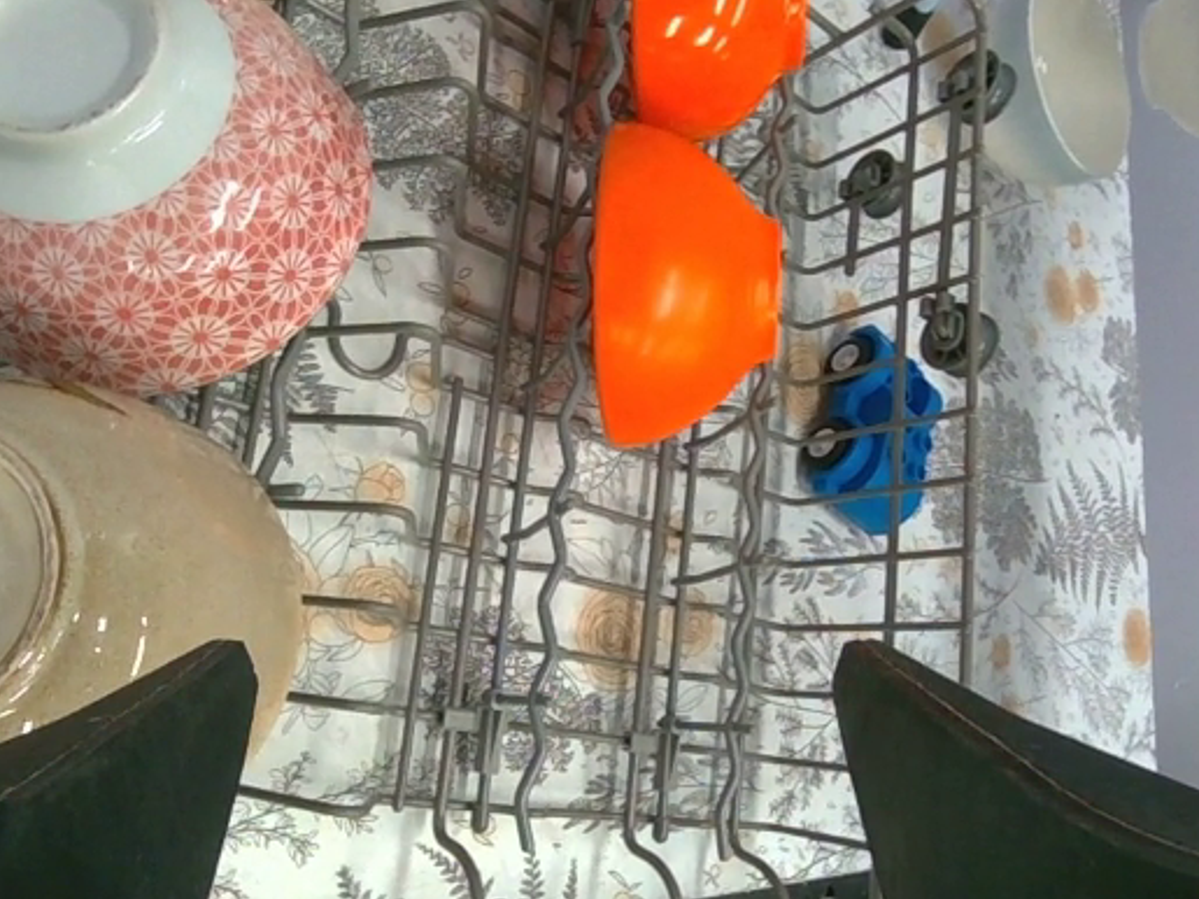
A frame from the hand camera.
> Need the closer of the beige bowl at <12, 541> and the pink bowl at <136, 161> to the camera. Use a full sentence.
Out of the beige bowl at <12, 541> and the pink bowl at <136, 161>, closest to the camera is the beige bowl.
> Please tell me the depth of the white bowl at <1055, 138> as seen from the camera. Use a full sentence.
The white bowl at <1055, 138> has a depth from the camera of 53.6 centimetres.
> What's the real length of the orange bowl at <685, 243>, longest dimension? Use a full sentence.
From one end to the other, the orange bowl at <685, 243> is roughly 9.5 centimetres.
